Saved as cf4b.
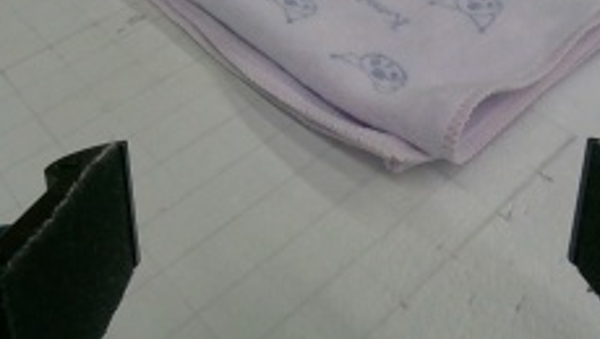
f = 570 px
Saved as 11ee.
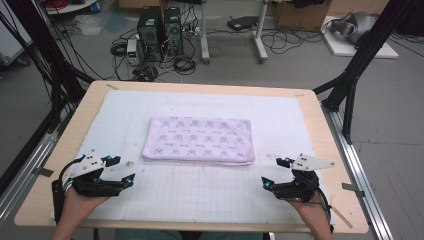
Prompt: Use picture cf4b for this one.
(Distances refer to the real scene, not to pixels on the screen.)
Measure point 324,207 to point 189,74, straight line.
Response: 3.5 inches.

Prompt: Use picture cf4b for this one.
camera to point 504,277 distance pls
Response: 6.9 inches.

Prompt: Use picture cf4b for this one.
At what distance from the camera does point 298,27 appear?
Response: 9.0 inches.

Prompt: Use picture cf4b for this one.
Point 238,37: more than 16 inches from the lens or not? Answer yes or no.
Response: No.

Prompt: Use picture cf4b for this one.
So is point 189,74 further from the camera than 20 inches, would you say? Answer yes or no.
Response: No.

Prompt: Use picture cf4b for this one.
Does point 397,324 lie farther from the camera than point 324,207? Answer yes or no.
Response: No.

